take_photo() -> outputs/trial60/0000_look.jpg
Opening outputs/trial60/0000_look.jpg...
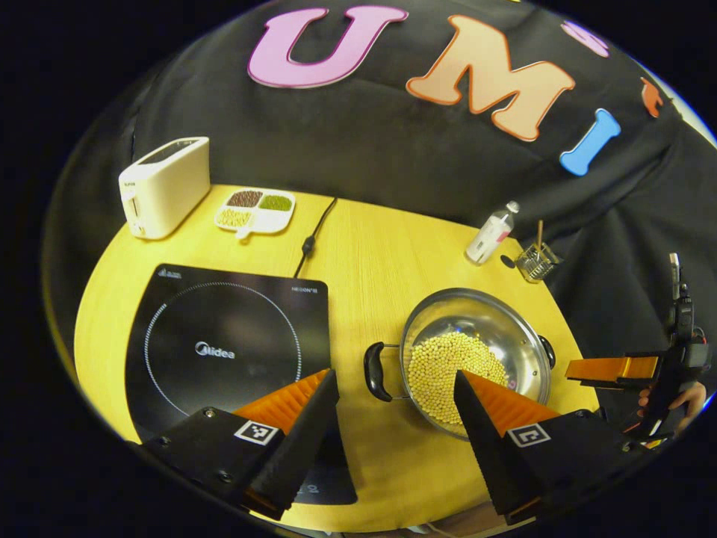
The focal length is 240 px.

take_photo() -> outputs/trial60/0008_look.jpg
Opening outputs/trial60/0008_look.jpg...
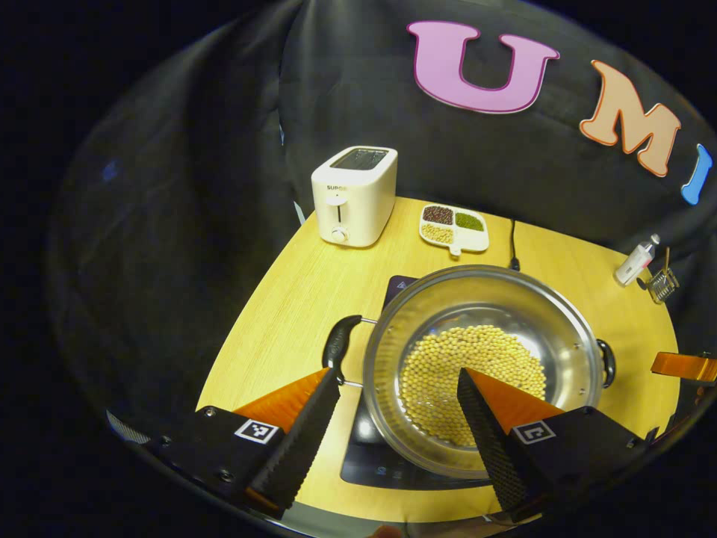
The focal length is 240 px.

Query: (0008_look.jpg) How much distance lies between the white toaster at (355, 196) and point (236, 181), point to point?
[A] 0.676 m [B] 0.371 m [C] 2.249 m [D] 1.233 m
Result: [B]
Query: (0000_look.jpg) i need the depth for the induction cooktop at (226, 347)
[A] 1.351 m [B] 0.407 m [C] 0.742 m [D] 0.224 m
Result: [D]
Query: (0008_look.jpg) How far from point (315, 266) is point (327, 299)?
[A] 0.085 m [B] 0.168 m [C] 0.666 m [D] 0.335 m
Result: [A]
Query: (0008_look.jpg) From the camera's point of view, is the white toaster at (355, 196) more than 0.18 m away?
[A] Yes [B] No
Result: [A]
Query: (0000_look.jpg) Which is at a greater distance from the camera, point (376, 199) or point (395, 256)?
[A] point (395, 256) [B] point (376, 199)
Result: [B]
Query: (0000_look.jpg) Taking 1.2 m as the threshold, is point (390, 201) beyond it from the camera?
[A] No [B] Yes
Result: [A]
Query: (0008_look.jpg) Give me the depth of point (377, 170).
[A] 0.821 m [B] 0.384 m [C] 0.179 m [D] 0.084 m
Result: [B]
